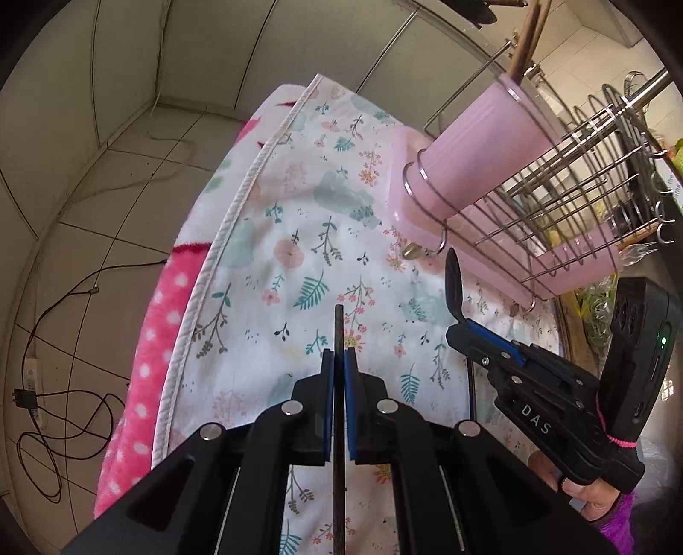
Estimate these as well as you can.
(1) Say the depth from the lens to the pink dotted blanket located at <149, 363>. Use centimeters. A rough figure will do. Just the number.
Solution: 11
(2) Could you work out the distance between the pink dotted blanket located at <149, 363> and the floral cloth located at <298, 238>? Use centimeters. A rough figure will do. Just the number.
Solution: 13
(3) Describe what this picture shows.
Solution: Two black grippers, one of them marked DAS and held by a person in a purple sleeve, reach over a floral cloth beside a metal rack with pink containers, while a cable lies on the tiled floor.
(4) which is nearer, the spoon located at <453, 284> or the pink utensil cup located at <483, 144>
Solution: pink utensil cup
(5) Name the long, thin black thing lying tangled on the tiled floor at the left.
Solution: It is a black electrical cable.
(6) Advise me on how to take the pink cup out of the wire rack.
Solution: Grip the cup firmly around its sides and ease it out of the wire ring, keeping it upright so the sticks inside don't fall out.
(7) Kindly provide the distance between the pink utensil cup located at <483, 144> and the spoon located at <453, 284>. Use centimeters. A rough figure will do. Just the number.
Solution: 10
